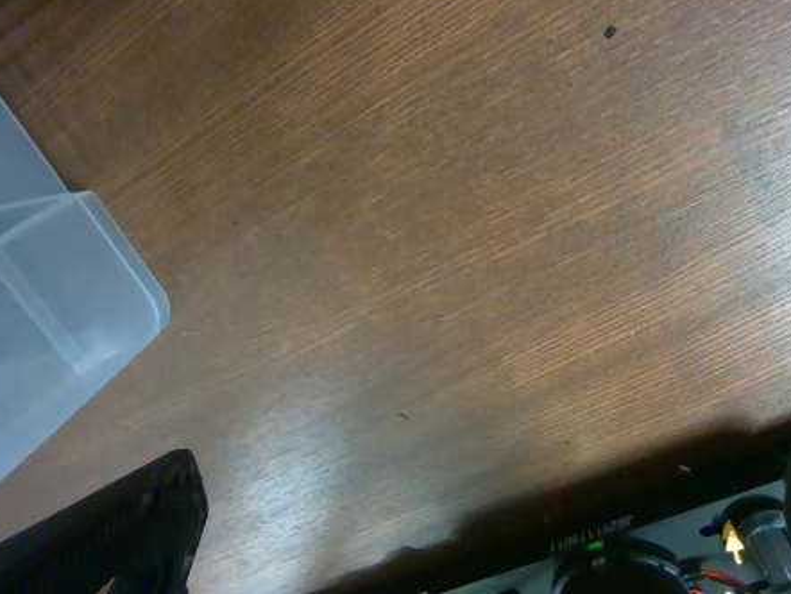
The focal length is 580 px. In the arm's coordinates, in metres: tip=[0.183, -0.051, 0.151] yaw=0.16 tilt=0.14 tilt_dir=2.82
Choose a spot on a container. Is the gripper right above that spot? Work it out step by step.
Container: at (40, 296)
Spot straight below the gripper: (530, 217)
Error right in the image ≈ -0.245 m
Error up in the image ≈ -0.050 m
Image right, in the arm's axes = (cos(yaw), sin(yaw)) = (cos(0.16), sin(0.16)) = (0.987, 0.159)
Image up, in the arm's axes = (-sin(yaw), cos(yaw)) = (-0.159, 0.987)
Move = error right * image right + error up * image up = -0.245 * (0.987, 0.159) + (-0.050) * (-0.159, 0.987) = (-0.234, -0.088) m
Target = tip + move = (0.183, -0.051) + (-0.234, -0.088) = (-0.051, -0.139) m
Length of the move = sqrt((-0.234)^2 + (-0.088)^2) = 0.250 m
Lined up (within 0.02 m)? 0.250 >= 0.02, so no
